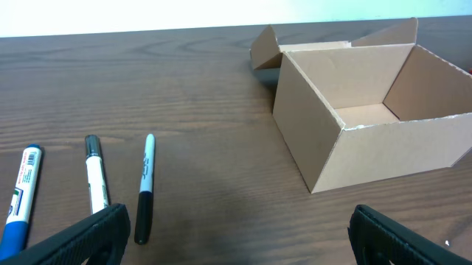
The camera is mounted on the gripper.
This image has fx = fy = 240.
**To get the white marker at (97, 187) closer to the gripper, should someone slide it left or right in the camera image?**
right

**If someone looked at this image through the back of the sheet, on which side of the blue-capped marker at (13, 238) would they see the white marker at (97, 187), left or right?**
left

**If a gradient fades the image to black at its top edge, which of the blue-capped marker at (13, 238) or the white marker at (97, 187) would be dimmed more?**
the white marker

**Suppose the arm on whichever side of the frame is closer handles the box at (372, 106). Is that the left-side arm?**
no

